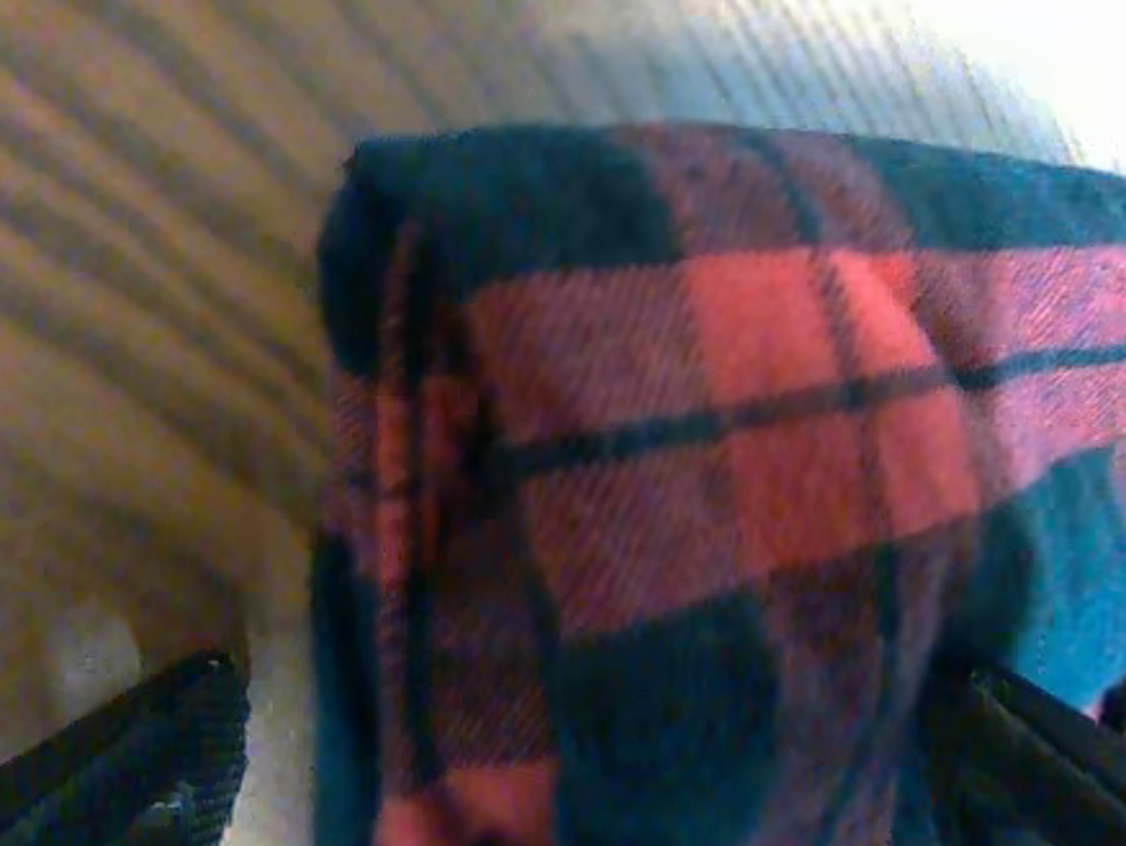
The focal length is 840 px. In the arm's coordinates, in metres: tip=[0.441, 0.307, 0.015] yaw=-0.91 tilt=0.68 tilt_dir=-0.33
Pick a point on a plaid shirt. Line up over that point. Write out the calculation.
Plaid shirt: pixel (767, 423)
Spot straight below the gripper: (558, 694)
Offset right in the image ~ 0.012 m
Offset up in the image ~ 0.033 m
Image right, in the arm's axes = (cos(yaw), sin(yaw)) = (cos(-0.91), sin(-0.91)) = (0.614, -0.790)
Image up, in the arm's axes = (-sin(yaw), cos(yaw)) = (0.790, 0.614)
Move = offset right * image right + offset up * image up = 0.012 * (0.614, -0.790) + 0.033 * (0.790, 0.614) = (0.033, 0.011) m
Goal = tip + move = (0.441, 0.307) + (0.033, 0.011) = (0.474, 0.318) m
Length of the move = sqrt(0.033**2 + 0.011**2) = 0.035 m
Lined up before the move (within 0.02 m)? 0.035 >= 0.02, so no
